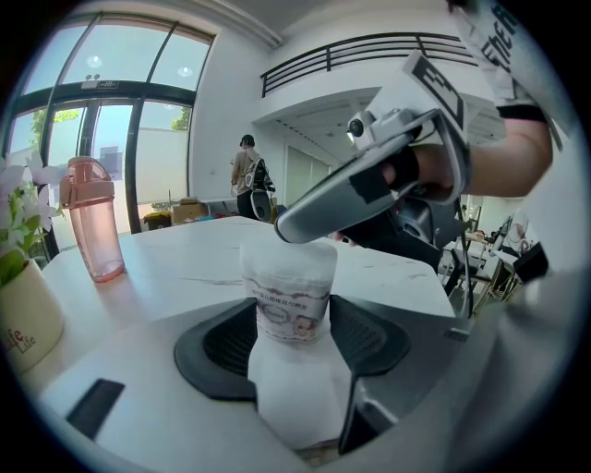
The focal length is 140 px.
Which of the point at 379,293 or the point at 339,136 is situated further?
the point at 339,136

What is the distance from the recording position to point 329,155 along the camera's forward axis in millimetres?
4669

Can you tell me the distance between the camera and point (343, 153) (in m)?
4.42

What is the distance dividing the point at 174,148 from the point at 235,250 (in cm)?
262.9

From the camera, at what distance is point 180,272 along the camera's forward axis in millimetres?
172

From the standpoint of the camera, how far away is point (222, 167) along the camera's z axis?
2146mm

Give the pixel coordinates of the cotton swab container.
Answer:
(289, 287)

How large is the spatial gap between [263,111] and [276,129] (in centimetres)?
73.6

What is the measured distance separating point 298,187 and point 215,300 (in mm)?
4136

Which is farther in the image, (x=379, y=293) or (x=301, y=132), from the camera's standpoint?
(x=301, y=132)

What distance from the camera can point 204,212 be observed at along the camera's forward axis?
180.6 centimetres

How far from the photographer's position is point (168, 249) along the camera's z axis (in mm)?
234

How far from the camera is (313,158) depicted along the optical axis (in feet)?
13.83

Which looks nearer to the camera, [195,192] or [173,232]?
[173,232]

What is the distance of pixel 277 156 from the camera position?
9.872 feet

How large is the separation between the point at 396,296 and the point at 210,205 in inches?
84.21

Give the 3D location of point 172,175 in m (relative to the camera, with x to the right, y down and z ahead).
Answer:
(-1.945, -0.913, 1.720)

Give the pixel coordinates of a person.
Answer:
(248, 175)

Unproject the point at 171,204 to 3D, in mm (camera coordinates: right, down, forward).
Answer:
(-1821, -407, 1662)
